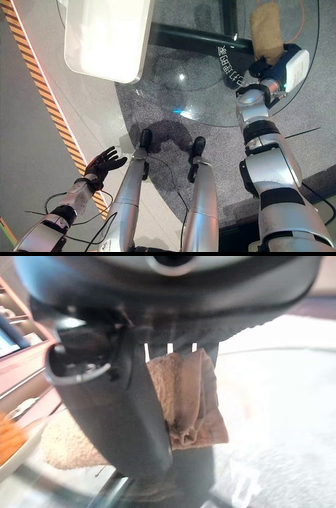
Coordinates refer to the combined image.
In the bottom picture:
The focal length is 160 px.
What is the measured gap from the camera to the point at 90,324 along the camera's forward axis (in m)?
0.049

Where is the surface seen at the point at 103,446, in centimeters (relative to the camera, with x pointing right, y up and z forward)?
(-2.7, -2.4, 6.7)

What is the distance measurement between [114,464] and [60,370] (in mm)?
51

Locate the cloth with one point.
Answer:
(191, 398)

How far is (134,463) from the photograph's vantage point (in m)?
0.076

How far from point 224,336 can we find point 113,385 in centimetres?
5.1

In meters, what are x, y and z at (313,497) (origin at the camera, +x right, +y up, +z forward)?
(0.083, -0.061, 0.088)

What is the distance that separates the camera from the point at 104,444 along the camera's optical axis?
0.066 metres

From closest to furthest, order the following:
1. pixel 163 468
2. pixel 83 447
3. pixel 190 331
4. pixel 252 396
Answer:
pixel 190 331
pixel 163 468
pixel 83 447
pixel 252 396

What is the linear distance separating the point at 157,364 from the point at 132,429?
0.147 ft

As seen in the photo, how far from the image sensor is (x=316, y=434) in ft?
0.360

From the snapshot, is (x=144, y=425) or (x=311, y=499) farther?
(x=311, y=499)

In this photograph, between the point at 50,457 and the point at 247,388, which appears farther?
the point at 247,388

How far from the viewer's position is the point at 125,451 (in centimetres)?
7.0

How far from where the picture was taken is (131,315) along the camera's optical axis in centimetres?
5.1

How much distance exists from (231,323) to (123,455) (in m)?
0.070

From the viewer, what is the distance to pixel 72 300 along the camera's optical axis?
45mm

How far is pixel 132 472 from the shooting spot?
0.263 ft
